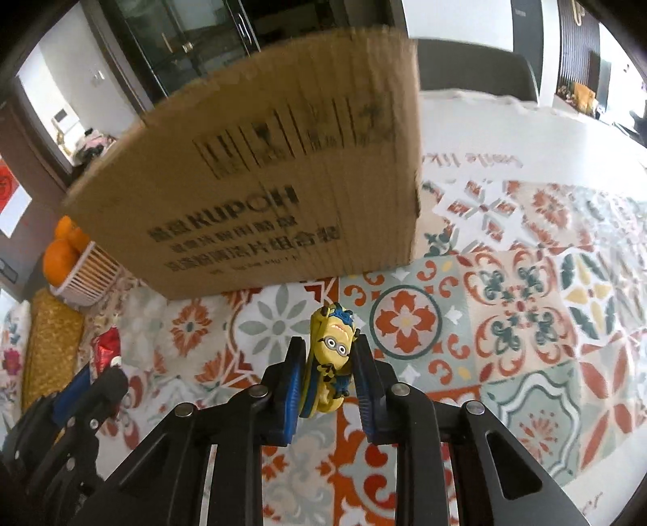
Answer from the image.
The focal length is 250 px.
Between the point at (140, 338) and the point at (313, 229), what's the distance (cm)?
23.1 cm
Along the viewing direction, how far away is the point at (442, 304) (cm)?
16.3 cm
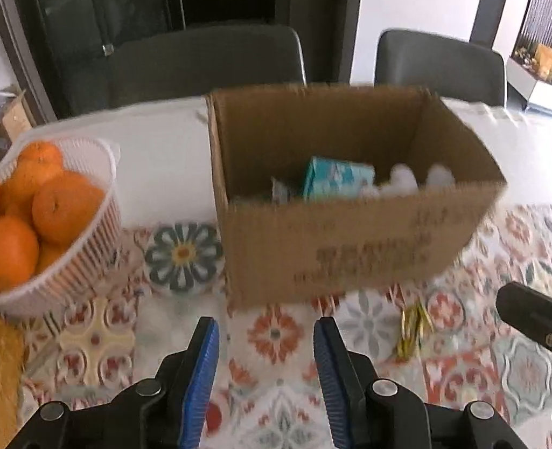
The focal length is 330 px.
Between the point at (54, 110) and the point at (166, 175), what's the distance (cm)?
150.7 cm
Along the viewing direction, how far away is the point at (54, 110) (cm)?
140.2 cm
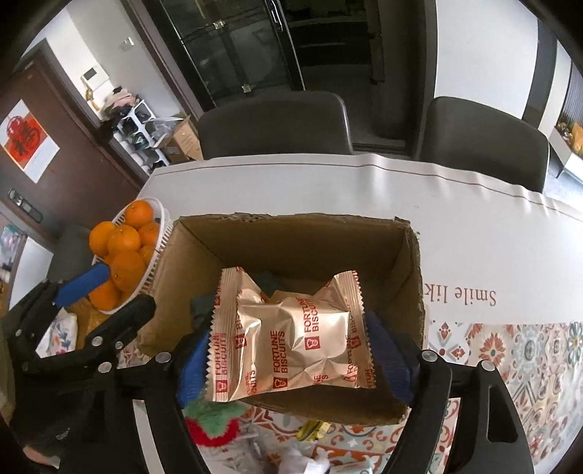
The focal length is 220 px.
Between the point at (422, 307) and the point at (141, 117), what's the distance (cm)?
191.9 cm
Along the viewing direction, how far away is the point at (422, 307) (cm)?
12.8 cm
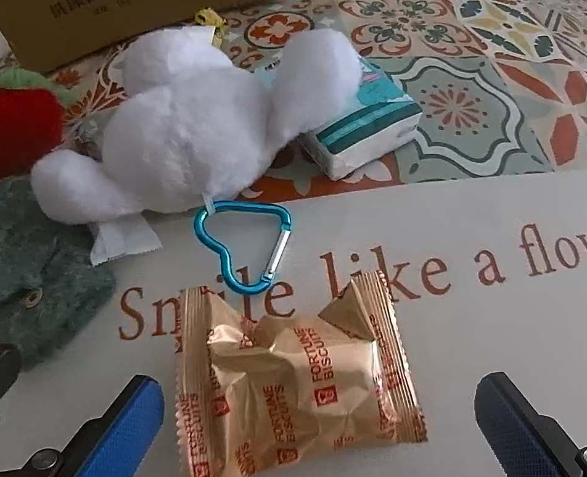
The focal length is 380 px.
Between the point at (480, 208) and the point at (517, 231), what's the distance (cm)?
2.2 cm
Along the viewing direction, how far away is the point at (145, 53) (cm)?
14.7 cm
